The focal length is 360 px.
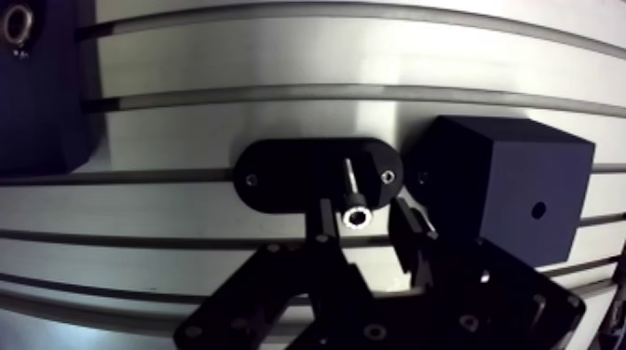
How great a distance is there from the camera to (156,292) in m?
0.252

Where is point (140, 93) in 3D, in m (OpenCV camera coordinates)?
(-0.100, -0.053, 0.204)

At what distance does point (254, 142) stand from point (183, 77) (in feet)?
0.195

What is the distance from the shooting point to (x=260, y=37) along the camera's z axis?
7.69 inches

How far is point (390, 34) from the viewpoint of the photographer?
19.5cm

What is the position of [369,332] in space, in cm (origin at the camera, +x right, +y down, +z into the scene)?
(1.7, 3.7, 8.0)

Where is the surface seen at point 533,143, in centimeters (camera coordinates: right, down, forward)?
(11.3, -1.7, 14.6)

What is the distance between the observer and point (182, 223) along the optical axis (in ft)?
0.766

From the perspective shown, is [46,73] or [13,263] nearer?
[46,73]

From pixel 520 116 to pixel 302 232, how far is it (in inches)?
6.79

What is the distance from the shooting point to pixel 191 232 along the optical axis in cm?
23.5

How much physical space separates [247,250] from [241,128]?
0.084 metres

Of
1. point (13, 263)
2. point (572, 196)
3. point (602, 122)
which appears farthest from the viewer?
point (13, 263)

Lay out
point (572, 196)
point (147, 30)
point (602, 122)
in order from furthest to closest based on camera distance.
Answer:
point (602, 122) > point (147, 30) > point (572, 196)

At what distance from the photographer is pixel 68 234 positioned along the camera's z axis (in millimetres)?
241

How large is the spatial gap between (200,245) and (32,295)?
0.199 metres

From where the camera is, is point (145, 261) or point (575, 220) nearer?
point (575, 220)

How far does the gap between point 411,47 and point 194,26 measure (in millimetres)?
130

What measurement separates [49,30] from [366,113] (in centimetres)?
21.9

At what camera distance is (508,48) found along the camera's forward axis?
0.196 meters

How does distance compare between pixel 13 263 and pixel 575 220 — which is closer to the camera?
pixel 575 220

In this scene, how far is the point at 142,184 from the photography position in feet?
0.734

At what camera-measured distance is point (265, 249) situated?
131mm
